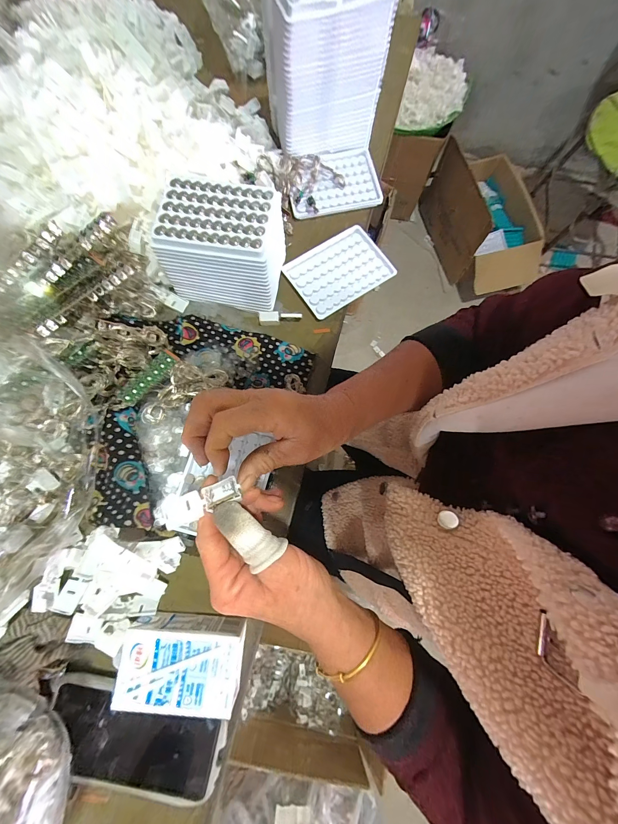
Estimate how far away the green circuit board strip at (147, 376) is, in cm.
32.8
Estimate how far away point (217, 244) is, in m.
0.315
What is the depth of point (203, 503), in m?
0.213
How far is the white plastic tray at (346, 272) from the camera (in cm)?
40.7
